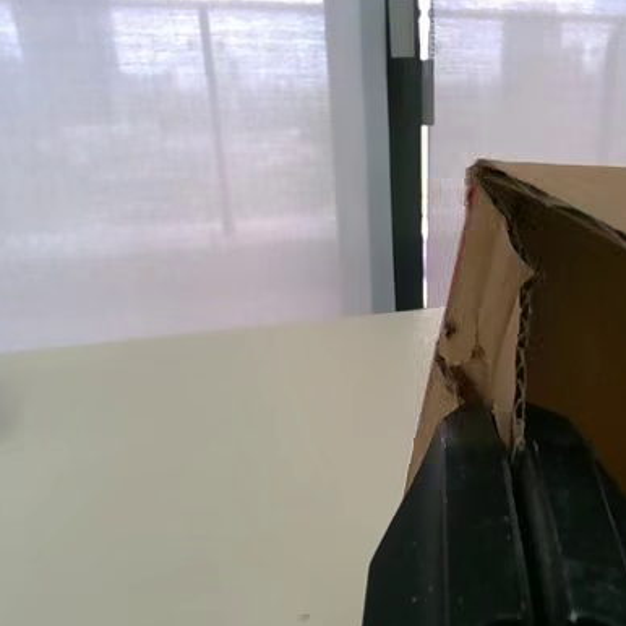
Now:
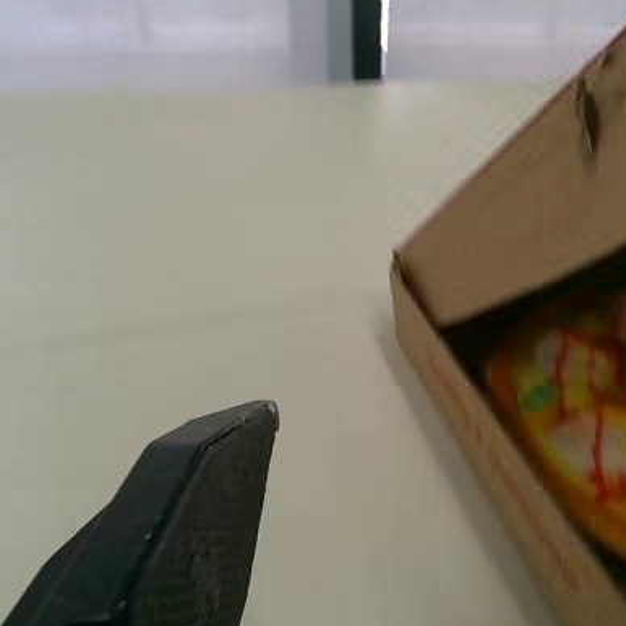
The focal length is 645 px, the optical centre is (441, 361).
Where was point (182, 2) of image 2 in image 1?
[237, 241]
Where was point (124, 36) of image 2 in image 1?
[182, 273]
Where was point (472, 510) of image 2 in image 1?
out of view
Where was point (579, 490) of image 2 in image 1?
out of view
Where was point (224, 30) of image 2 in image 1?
[275, 261]
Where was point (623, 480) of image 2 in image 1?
out of view
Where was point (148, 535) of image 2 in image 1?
on the gripper
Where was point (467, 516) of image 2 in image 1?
out of view
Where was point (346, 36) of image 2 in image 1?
[390, 259]
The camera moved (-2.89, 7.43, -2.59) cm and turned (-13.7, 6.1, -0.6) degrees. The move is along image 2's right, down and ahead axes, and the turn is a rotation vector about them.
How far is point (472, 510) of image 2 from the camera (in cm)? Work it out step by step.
Match in image 1: out of view, so can't triangulate
Estimated depth ≈ 19.4 cm
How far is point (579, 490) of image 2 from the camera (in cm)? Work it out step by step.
Match in image 1: out of view, so can't triangulate
Estimated depth ≈ 19.3 cm
